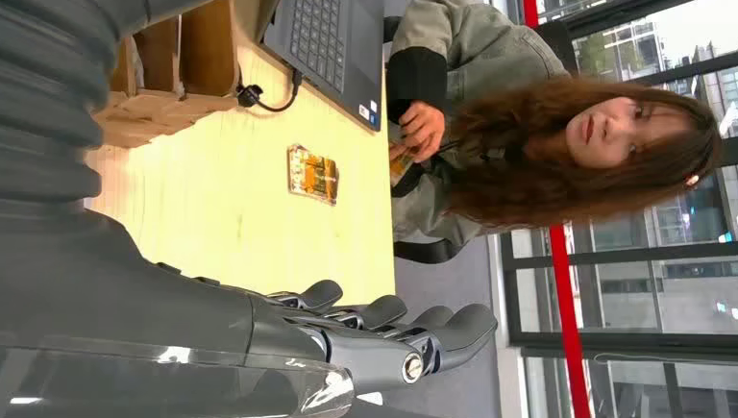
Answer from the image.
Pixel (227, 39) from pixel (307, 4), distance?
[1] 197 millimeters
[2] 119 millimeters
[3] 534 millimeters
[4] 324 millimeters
[4]
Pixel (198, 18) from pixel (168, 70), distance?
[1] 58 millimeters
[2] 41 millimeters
[1]
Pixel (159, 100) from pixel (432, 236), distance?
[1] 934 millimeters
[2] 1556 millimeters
[1]
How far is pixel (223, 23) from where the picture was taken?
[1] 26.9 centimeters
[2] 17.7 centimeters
[1]
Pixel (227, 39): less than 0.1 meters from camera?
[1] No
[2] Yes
[1]
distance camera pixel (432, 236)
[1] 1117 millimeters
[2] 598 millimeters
[1]
